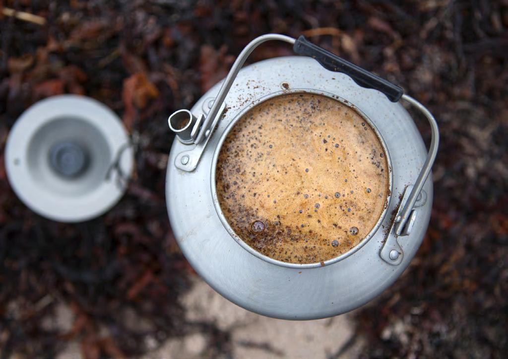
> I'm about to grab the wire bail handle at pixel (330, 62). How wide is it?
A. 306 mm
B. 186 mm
B
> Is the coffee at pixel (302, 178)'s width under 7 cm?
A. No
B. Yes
A
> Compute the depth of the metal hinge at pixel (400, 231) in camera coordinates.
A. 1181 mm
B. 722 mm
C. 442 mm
C
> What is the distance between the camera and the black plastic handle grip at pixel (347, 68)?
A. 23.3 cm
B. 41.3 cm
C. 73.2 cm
B
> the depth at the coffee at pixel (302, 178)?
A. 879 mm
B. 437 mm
B
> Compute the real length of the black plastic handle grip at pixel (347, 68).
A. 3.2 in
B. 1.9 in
A
